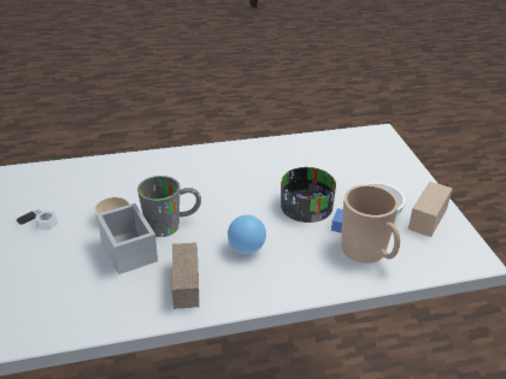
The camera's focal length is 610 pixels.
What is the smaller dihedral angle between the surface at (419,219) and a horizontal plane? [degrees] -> About 90 deg.
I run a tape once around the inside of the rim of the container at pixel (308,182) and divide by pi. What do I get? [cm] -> About 10.0 cm.
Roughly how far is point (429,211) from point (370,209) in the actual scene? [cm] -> About 10.8 cm.
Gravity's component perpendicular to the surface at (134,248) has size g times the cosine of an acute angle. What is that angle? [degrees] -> About 89 deg.
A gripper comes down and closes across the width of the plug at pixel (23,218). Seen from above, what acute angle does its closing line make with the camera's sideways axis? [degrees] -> About 42 deg.
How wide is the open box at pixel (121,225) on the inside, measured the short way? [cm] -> About 5.5 cm.
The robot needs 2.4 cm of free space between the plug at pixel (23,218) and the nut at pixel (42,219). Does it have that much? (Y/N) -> N.
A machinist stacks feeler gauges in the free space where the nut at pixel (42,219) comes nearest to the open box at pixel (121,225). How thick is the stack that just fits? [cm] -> About 9.8 cm.
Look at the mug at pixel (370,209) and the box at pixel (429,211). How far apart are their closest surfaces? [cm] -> About 6.0 cm.
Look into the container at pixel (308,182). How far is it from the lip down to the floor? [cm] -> About 5.2 cm.
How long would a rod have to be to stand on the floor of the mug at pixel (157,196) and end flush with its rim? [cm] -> About 8.4 cm.
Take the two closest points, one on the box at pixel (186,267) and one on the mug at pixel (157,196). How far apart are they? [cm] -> About 6.7 cm.
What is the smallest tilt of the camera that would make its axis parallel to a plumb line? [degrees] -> About 54 deg.
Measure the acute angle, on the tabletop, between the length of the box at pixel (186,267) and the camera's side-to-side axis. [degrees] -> About 85 deg.
